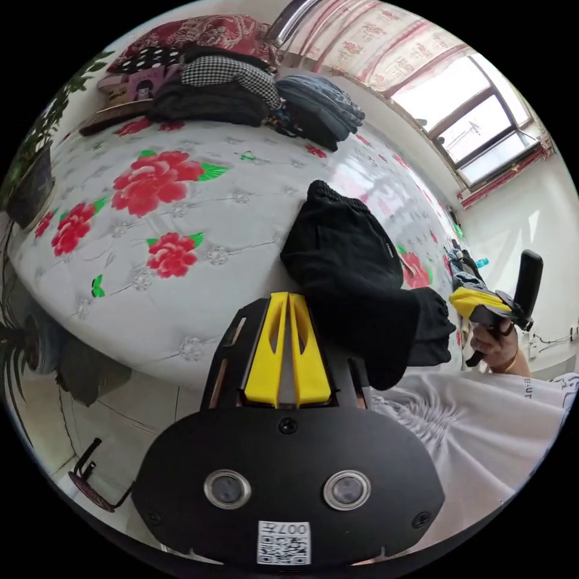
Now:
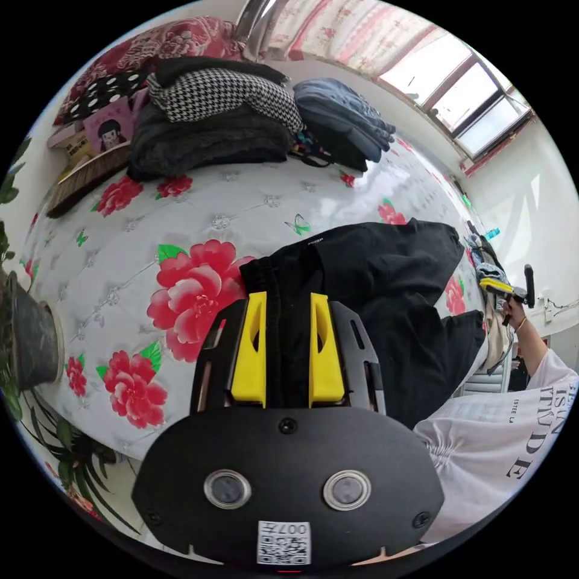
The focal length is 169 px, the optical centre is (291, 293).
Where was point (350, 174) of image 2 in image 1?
[318, 148]
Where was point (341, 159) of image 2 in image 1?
[312, 136]
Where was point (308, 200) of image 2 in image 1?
[263, 147]
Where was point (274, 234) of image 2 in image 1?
[221, 155]
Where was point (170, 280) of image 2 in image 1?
[138, 167]
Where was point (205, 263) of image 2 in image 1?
[164, 161]
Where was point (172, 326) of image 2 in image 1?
[121, 189]
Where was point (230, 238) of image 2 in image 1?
[188, 152]
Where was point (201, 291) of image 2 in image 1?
[152, 173]
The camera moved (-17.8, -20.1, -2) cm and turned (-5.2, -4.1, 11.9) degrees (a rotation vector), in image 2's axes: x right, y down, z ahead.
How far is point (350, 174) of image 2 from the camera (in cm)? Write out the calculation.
Same point in image 1: (318, 148)
Lens distortion: too large to triangulate
Depth by eye ≈ 44.9 cm
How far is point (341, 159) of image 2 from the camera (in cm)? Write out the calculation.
Same point in image 1: (312, 136)
Lens distortion: too large to triangulate
Depth by eye ≈ 42.9 cm
